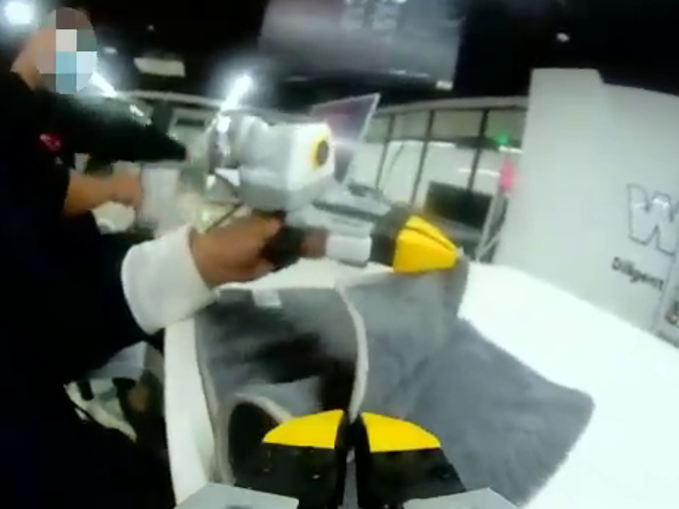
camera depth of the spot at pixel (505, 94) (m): 3.04
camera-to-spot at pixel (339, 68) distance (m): 0.69
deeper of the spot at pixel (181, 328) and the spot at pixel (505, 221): spot at pixel (505, 221)
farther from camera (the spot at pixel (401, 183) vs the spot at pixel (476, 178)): spot at pixel (401, 183)
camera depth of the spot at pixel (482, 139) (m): 3.48
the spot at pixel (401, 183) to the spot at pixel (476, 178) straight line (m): 1.35
